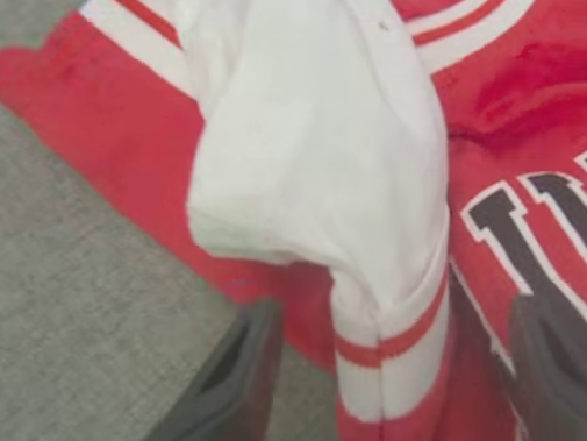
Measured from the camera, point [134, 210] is 0.156 meters away.
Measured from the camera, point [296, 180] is 0.108 meters away.
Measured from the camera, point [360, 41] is 0.122 meters away.
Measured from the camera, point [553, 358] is 0.083 meters away.
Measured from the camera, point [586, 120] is 0.139 meters away.
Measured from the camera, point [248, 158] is 0.112 meters away.
